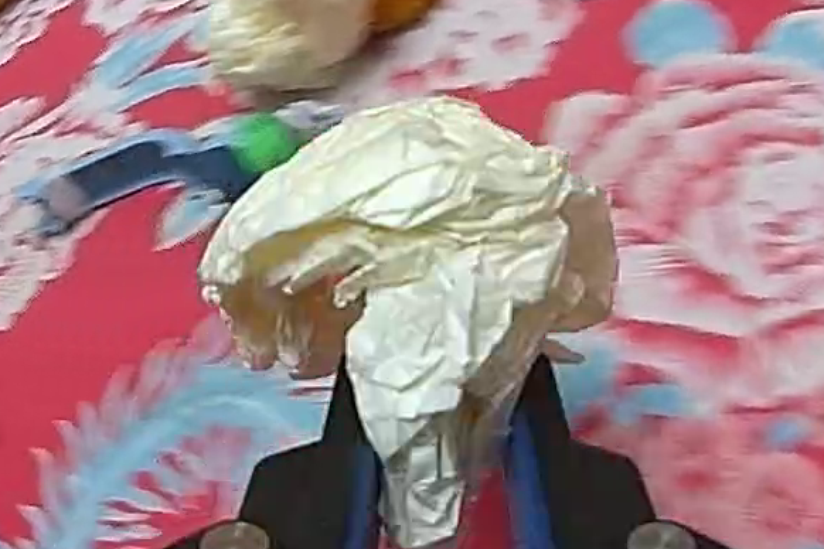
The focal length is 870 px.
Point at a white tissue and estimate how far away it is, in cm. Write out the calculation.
Location: (422, 241)
Edges: (315, 140), (516, 392)
Span in pixels = √((516 - 315)² + (392 - 140)²) = 322 px
Actual span ≈ 4.5 cm
Depth = focal length × actual span / span in pixels = 870 × 4.5 / 322 = 12.2 cm
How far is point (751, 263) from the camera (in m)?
0.20
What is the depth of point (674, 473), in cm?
17.3
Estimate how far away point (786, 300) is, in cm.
19.4
